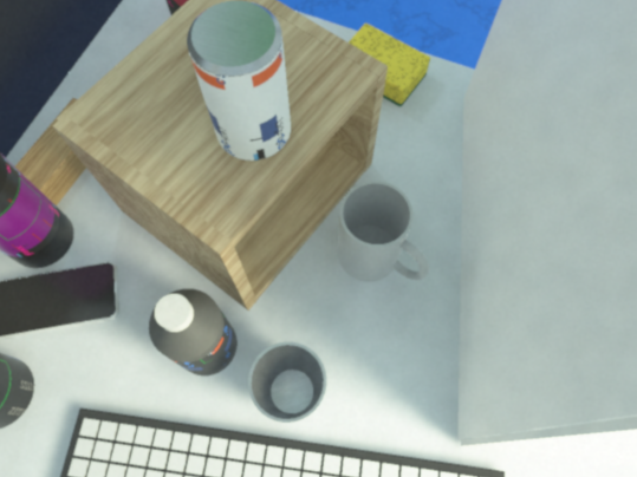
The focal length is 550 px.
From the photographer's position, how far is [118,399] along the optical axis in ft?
1.911

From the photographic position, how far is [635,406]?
0.802 feet

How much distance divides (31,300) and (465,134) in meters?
0.549

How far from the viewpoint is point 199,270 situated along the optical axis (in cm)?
62.5

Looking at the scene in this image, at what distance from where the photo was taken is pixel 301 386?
582 millimetres

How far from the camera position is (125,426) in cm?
55.6

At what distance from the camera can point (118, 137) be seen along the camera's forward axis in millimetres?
487

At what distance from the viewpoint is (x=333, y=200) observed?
2.136ft

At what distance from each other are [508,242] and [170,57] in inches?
13.87

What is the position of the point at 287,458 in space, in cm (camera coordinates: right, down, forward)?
(-3.0, 21.7, 54.4)

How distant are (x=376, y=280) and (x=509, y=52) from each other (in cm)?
27.4

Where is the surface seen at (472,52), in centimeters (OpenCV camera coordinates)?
(49.7, -60.2, 177.3)

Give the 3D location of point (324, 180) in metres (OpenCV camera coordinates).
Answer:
(0.007, -0.071, 0.661)

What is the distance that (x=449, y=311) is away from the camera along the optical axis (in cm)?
61.5

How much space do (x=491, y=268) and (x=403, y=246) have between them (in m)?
0.086

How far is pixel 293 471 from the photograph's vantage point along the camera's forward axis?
0.540 metres

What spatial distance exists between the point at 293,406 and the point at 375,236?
21.2 centimetres
